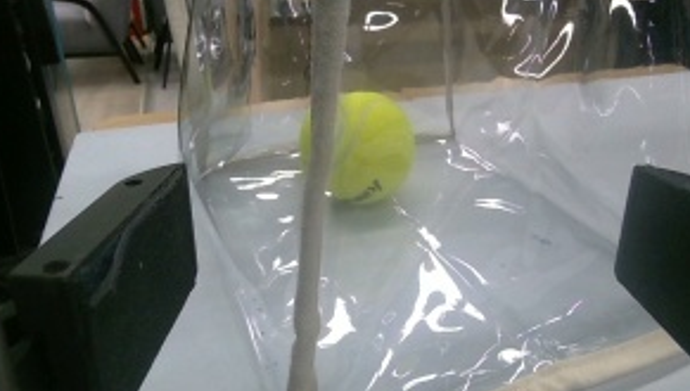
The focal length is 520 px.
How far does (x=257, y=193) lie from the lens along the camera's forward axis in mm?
325

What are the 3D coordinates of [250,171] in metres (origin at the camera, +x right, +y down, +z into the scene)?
(-0.065, -0.016, 0.352)

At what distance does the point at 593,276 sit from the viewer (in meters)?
0.251

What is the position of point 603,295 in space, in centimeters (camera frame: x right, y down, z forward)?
(12.0, 4.6, 23.7)

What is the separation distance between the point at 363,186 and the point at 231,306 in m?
0.117

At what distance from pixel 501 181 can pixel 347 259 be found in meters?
0.143

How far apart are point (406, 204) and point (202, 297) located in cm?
13.5

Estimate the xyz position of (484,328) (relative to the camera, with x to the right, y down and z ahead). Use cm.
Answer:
(5.9, 5.6, 21.8)

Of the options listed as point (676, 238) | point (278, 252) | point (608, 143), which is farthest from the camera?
point (608, 143)

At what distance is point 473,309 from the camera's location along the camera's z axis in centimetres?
22.9

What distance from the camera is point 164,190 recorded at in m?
0.087

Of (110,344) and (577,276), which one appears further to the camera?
(577,276)

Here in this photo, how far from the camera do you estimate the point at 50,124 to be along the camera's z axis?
35.88 inches

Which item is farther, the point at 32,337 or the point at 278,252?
the point at 278,252

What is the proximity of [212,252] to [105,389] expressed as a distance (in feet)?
0.674

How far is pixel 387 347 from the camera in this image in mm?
208

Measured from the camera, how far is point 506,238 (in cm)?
28.1

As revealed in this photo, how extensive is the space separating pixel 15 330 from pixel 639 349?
0.202 meters

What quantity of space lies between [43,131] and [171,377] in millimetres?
862

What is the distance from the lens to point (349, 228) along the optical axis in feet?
0.944

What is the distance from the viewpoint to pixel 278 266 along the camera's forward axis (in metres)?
0.258

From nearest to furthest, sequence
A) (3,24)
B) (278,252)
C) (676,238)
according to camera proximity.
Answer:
1. (676,238)
2. (278,252)
3. (3,24)

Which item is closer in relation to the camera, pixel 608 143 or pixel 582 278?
pixel 582 278
